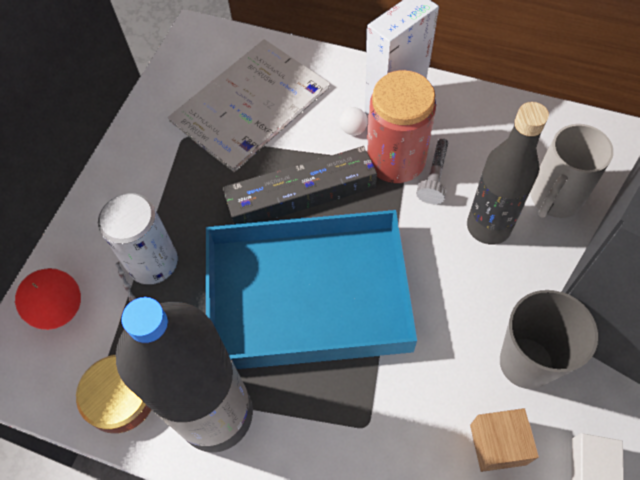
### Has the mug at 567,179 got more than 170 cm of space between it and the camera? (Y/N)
N

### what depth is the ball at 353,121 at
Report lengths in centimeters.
91.1

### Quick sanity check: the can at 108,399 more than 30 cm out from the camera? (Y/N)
Y

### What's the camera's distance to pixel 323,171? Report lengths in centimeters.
87.1

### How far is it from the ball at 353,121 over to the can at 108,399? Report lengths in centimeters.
47.9

